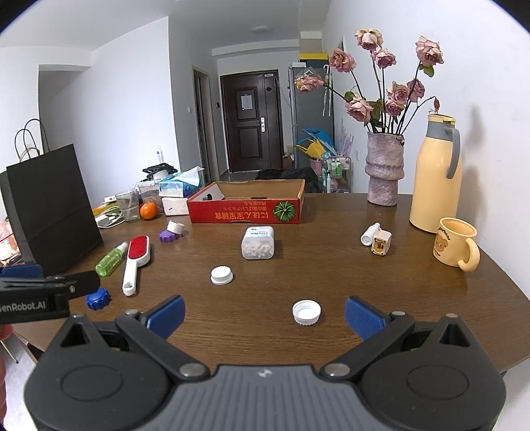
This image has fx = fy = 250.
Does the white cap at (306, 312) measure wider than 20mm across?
yes
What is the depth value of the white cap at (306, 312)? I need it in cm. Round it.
Roughly 34cm from the viewpoint.
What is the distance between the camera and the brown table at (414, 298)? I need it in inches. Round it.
It's 14in away.
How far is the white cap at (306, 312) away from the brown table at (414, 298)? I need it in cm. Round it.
I get 19cm.
